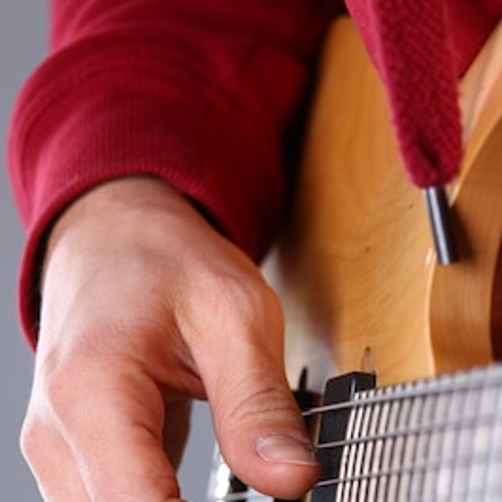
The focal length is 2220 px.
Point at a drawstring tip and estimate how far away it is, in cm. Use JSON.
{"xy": [442, 223], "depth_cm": 64.7}
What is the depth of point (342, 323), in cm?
71.8
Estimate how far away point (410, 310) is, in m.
0.66
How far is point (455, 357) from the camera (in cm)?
64.3
